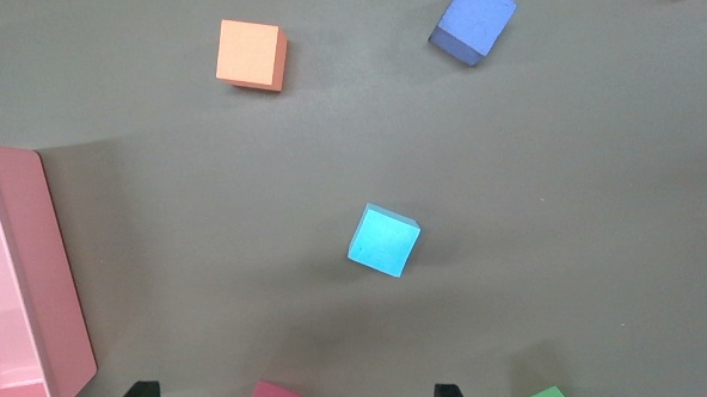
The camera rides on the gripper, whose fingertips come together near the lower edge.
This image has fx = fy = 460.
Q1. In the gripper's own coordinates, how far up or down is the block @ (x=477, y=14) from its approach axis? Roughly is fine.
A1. up 24 centimetres

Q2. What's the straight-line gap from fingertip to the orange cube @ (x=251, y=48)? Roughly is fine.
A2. 40 centimetres

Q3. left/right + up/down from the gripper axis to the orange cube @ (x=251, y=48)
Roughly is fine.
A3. left 7 centimetres / up 21 centimetres

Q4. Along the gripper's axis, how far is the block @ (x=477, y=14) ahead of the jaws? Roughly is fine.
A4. 32 centimetres

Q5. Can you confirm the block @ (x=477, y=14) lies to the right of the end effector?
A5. yes

